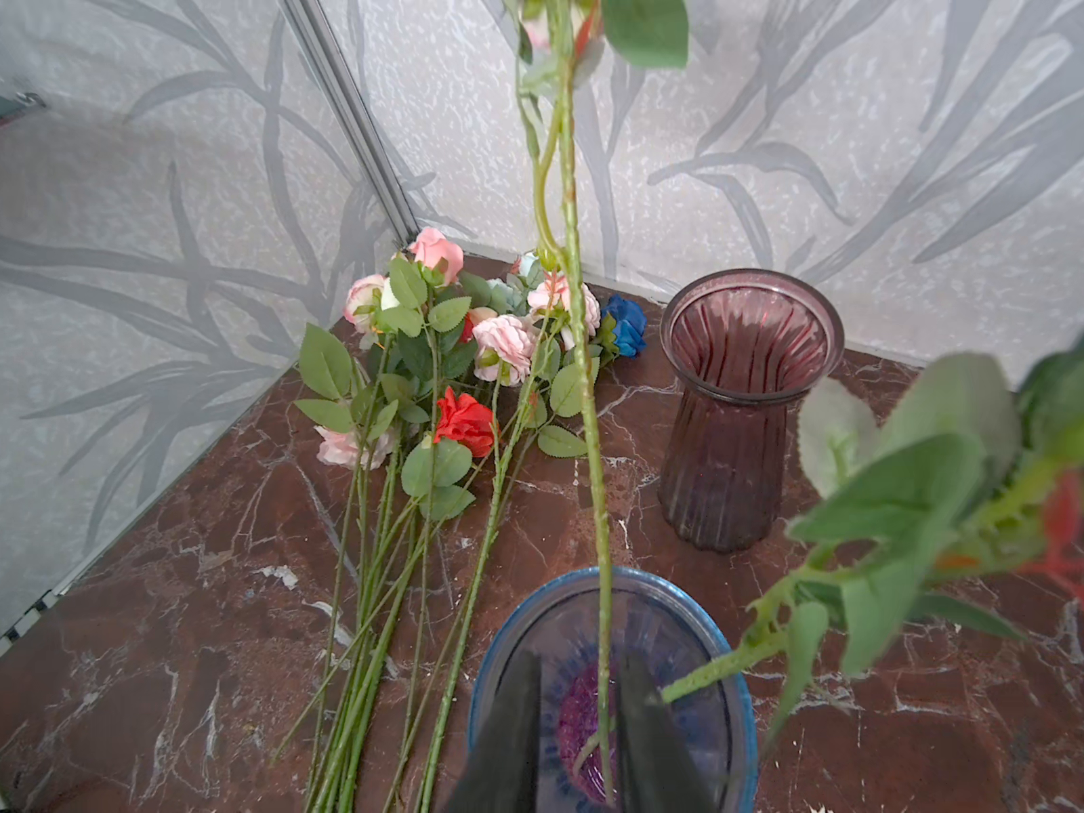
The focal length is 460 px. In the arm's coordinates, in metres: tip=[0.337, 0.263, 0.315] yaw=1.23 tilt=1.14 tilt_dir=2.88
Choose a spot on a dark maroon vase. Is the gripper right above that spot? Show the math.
Dark maroon vase: pixel (733, 422)
Spot straight below the gripper: (639, 761)
Gap right in the picture ~ 0.080 m
Gap up in the picture ~ 0.148 m
Picture right, in the arm's axes = (cos(yaw), sin(yaw)) = (cos(1.23), sin(1.23)) = (0.334, 0.942)
Picture up, in the arm's axes = (-sin(yaw), cos(yaw)) = (-0.942, 0.334)
Move = gap right * picture right + gap up * picture up = 0.080 * (0.334, 0.942) + 0.148 * (-0.942, 0.334) = (-0.113, 0.125) m
Target = tip + move = (0.337, 0.263) + (-0.113, 0.125) = (0.224, 0.388) m
Length of the move = sqrt((-0.113)**2 + 0.125**2) = 0.169 m
Lined up (within 0.02 m)? 0.169 >= 0.02, so no
